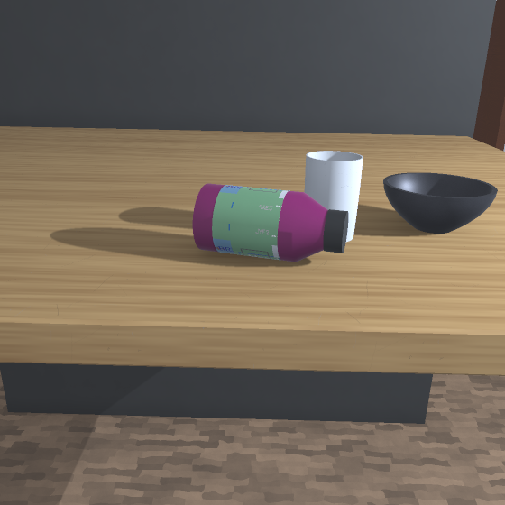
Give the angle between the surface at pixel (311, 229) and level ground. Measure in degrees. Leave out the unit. 76
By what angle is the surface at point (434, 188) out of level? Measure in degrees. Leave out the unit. 61
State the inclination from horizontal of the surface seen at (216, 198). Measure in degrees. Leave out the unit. 39
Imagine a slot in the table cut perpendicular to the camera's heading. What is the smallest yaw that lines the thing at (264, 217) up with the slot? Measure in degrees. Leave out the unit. 17
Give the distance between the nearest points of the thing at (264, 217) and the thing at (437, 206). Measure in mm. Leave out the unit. 74
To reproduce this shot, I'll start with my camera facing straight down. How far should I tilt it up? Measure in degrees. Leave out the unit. 69
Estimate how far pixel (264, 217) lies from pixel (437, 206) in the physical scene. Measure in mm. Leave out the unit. 150
